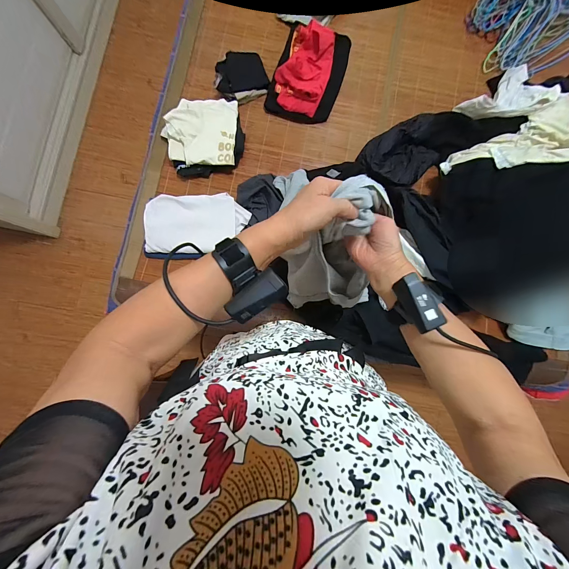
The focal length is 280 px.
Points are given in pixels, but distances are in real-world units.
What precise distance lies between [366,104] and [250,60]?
42.2 centimetres

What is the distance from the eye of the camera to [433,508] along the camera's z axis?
16.5 centimetres

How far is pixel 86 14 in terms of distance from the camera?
1.357m

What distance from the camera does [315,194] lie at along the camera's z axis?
12.68 inches

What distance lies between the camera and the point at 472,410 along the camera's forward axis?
0.312m

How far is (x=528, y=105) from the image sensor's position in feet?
2.734

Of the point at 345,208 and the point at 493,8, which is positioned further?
the point at 493,8

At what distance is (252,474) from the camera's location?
16.6cm

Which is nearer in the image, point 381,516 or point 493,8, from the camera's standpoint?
point 381,516

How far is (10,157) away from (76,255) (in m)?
0.459

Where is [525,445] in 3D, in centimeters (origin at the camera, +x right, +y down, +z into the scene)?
(22.9, 15.3, 26.2)

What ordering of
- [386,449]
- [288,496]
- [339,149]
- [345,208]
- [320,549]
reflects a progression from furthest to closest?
1. [339,149]
2. [345,208]
3. [386,449]
4. [288,496]
5. [320,549]

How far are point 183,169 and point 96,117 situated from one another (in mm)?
1004

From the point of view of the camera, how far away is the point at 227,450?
0.172 meters

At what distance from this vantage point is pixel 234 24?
97.0 cm

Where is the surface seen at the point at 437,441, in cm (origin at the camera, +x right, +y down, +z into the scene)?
(11.8, 12.2, 21.3)

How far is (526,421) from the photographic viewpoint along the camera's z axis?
285 mm

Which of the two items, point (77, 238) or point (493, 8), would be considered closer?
point (493, 8)

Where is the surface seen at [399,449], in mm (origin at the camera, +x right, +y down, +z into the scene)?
(81, 116, 194)

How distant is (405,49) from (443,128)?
0.320m

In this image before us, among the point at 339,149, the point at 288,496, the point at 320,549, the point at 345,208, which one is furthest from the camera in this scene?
the point at 339,149

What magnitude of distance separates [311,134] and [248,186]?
0.291 m

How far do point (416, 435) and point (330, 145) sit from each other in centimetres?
93.6
